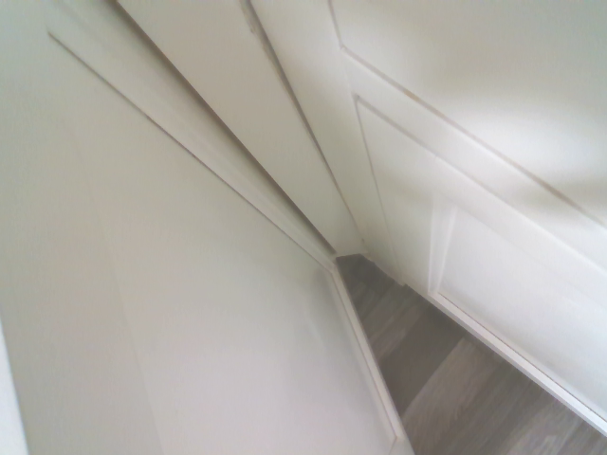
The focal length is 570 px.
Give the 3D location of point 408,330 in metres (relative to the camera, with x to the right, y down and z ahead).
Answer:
(0.157, 0.164, 0.877)

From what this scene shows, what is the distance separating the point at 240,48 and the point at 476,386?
0.697 meters

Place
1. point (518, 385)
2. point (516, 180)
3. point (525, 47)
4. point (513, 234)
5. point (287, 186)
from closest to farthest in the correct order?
1. point (525, 47)
2. point (516, 180)
3. point (513, 234)
4. point (287, 186)
5. point (518, 385)

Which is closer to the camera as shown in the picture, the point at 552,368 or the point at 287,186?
the point at 287,186

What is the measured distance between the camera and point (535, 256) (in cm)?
28.9

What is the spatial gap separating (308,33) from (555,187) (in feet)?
0.378

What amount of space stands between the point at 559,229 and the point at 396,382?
67.7cm

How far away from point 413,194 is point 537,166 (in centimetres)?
15.5

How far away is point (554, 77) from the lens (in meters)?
0.149

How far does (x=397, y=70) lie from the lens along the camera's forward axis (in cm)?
20.9

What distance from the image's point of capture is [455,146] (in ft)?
0.766

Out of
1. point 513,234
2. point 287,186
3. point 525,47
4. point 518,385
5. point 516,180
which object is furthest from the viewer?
point 518,385

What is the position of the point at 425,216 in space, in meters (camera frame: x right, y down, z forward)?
(0.080, -0.004, 0.382)

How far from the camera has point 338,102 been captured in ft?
0.971

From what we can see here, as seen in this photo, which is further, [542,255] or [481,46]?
[542,255]

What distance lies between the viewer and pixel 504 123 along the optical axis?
18.8 cm

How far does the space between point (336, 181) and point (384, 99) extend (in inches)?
10.25

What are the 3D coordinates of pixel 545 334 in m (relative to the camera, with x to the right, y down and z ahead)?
(0.191, 0.089, 0.461)

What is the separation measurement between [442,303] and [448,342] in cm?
14.5

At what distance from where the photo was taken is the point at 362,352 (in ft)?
2.505

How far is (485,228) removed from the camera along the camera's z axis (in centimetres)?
30.7

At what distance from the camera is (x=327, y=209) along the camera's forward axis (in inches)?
23.76

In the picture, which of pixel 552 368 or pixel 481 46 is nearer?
pixel 481 46
